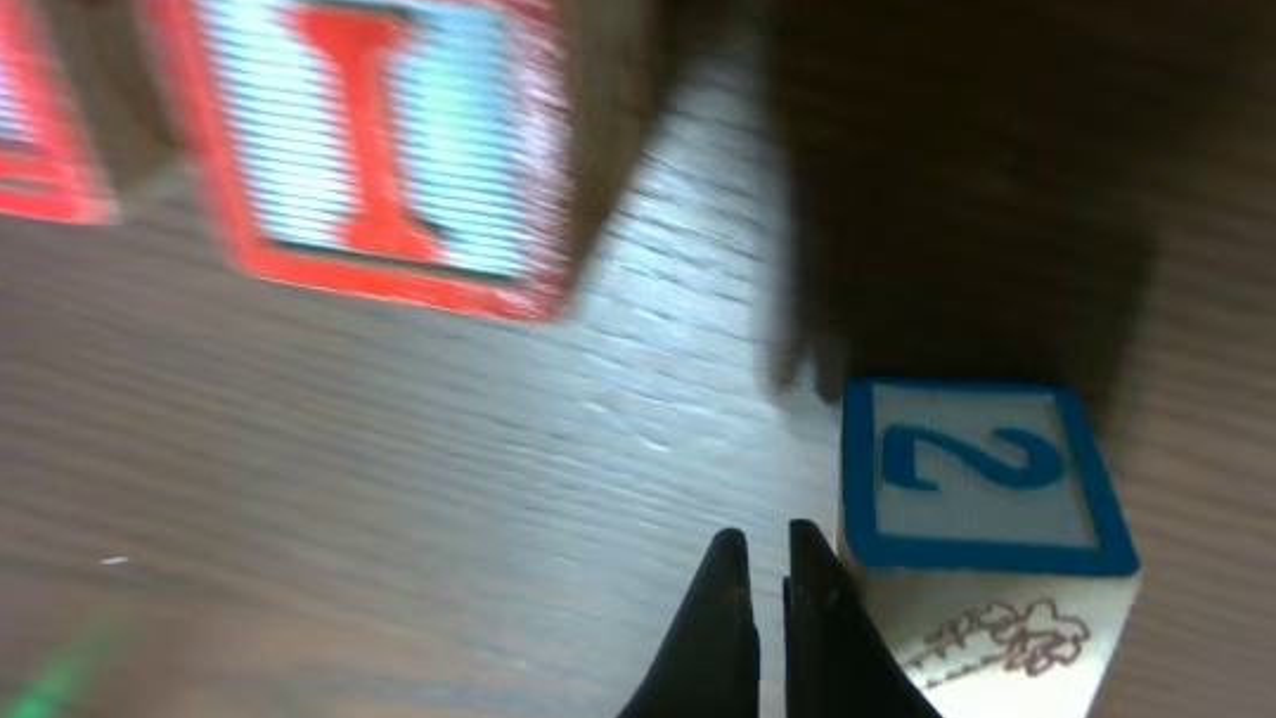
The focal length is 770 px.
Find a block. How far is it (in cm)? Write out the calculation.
Position in the image: (986, 543)
Endpoints: (840, 554), (1136, 560)
Span in the image = √((1136 - 840)² + (560 - 554)²) = 296 px
Physical span ≈ 3.1 cm
Depth = focal length · physical span / span in the image = 770 · 3.1 / 296 = 8.1 cm
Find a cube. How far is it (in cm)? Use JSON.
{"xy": [81, 124], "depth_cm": 6.0}
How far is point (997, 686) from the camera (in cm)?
8.7
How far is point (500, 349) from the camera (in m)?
0.11
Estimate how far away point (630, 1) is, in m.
0.07
